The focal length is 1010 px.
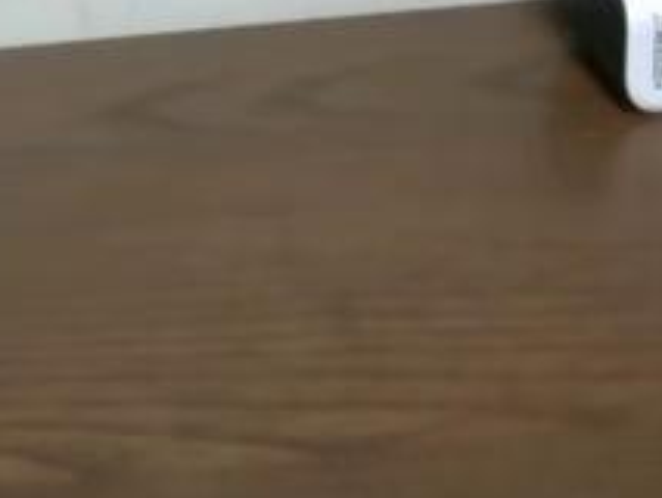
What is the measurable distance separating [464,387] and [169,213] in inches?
6.25

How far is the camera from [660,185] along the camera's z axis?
449 mm

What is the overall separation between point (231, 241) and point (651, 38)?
0.709ft

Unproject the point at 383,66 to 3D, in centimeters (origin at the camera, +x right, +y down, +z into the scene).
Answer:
(2.7, -9.9, 54.8)

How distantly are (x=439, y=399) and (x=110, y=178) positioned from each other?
0.656 feet

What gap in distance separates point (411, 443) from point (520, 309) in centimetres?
7.9

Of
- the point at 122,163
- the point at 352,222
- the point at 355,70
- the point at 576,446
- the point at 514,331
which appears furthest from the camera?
the point at 355,70

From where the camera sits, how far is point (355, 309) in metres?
0.39

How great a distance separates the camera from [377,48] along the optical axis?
57.1 centimetres

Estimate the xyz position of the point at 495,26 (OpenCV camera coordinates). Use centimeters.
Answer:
(9.3, -12.9, 59.0)

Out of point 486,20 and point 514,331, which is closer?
point 514,331

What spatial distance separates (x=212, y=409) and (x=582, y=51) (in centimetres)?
32.0

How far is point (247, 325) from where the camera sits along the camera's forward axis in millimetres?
379

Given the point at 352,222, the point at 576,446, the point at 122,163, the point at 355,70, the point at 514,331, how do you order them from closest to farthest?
1. the point at 576,446
2. the point at 514,331
3. the point at 352,222
4. the point at 122,163
5. the point at 355,70

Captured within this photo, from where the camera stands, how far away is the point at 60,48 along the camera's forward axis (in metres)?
0.59

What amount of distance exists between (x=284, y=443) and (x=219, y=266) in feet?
0.33

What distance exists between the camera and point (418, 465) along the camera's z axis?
32.4cm

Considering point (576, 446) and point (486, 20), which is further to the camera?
point (486, 20)

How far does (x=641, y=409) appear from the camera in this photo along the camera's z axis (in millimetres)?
342

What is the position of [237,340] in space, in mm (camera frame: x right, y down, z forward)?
(-35, 33, 373)

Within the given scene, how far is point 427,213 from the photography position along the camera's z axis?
435 millimetres

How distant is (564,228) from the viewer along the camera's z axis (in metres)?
0.42

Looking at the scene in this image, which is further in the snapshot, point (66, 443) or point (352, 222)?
point (352, 222)
